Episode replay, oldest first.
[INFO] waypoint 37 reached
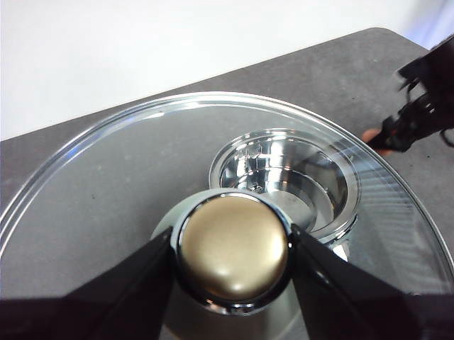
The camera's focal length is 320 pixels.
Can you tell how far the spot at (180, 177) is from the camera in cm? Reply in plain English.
Along the camera's viewing axis, the spot at (180, 177) is 66.9cm out.

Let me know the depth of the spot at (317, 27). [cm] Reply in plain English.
The depth at the spot at (317, 27) is 97.7cm.

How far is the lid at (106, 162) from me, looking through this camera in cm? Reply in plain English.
The camera is separated from the lid at (106, 162) by 71.0cm.

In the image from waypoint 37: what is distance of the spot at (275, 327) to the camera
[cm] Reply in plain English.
From the lens, the spot at (275, 327) is about 12.9cm away.

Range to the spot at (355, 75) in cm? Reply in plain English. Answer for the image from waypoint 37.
The distance between the lens and the spot at (355, 75) is 90.8cm.

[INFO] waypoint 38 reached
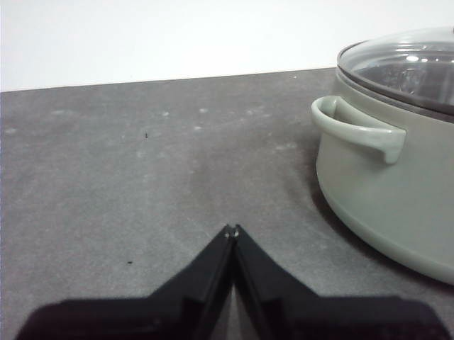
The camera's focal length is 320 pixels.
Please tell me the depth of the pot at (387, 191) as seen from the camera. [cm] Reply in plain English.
Along the camera's viewing axis, the pot at (387, 191) is 22.5cm out.

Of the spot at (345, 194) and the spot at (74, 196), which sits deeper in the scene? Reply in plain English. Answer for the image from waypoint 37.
Of the pair the spot at (345, 194) and the spot at (74, 196), the one farther out is the spot at (74, 196).

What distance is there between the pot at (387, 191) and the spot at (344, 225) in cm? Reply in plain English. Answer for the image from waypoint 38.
The straight-line distance between the pot at (387, 191) and the spot at (344, 225) is 9.0cm.

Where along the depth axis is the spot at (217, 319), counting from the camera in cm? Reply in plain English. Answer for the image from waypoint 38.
Relative to the camera, the spot at (217, 319) sits at a depth of 9.5cm.

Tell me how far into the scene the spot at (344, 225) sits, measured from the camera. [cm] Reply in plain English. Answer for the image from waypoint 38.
The camera sees the spot at (344, 225) at a depth of 30.6cm.

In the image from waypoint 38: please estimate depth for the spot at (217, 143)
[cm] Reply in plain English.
Looking through the camera, the spot at (217, 143) is about 45.1cm away.

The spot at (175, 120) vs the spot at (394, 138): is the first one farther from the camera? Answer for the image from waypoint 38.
Yes

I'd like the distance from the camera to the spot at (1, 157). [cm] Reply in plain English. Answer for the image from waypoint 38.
The spot at (1, 157) appears at a camera distance of 42.8cm.

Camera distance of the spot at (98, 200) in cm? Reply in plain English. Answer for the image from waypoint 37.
The estimated depth of the spot at (98, 200) from the camera is 65.0cm.

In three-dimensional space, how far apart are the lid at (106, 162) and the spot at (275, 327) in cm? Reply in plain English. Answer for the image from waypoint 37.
distance from the lid at (106, 162) to the spot at (275, 327) is roughly 65.7cm

